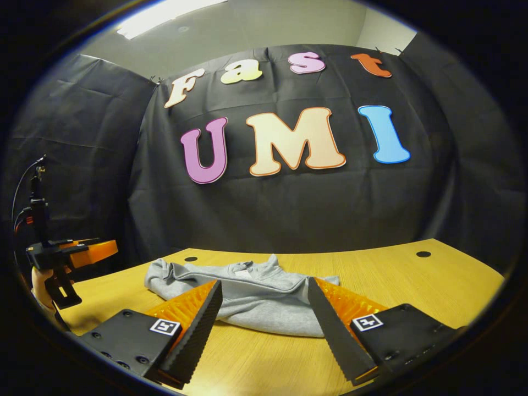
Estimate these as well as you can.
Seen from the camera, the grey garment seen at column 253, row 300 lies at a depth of 10.5in.
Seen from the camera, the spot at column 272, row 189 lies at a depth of 25.9in.
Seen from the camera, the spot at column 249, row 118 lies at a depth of 26.5in.
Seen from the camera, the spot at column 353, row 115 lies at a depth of 22.1in.
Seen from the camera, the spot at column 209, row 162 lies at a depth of 29.1in.
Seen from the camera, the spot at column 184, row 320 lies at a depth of 2.8in.
